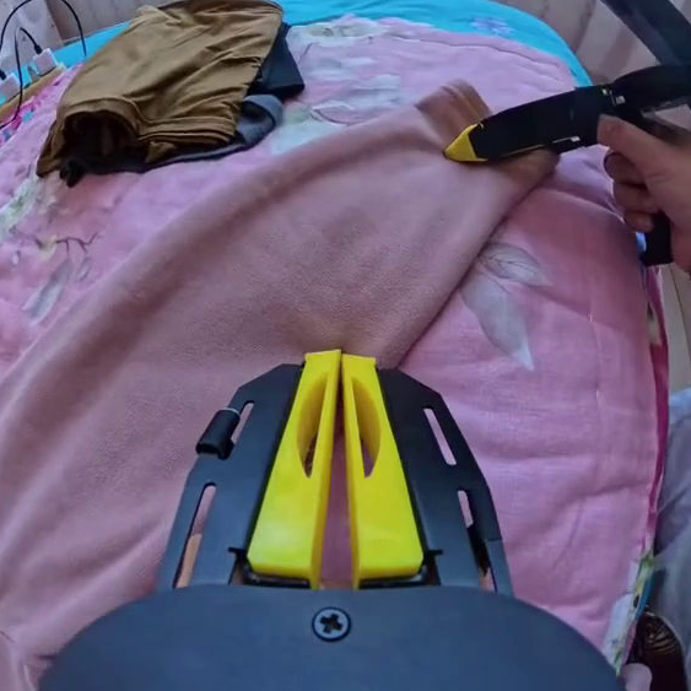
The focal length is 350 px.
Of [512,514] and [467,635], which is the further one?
[512,514]

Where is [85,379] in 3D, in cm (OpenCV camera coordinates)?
(-14.2, 1.8, 15.6)

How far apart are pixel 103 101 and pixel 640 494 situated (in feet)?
1.529

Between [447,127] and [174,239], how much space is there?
211 millimetres

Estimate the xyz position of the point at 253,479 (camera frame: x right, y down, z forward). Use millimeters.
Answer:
(-21, 31, 75)

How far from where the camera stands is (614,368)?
0.543ft

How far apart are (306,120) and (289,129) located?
0.018 m

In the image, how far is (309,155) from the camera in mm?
202

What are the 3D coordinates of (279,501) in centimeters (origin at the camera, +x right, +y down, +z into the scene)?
(-1.5, 3.4, 7.1)

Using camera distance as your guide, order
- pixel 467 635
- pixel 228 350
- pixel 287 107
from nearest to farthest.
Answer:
pixel 467 635 → pixel 228 350 → pixel 287 107

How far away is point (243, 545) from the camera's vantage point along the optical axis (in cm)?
6.1

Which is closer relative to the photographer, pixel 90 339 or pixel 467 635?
pixel 467 635

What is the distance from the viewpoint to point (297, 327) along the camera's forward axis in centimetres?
17.5

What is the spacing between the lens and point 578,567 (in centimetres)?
12.5

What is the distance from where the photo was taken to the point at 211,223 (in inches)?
7.20

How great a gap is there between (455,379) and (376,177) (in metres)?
0.139

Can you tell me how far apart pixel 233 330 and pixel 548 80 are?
419 millimetres

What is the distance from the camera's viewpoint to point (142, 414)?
0.503 ft

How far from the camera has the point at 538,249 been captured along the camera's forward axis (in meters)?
0.193

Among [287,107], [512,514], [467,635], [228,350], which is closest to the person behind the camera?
[467,635]

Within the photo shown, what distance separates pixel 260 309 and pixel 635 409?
22.4cm

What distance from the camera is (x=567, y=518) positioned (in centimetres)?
13.4

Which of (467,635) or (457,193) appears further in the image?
(457,193)
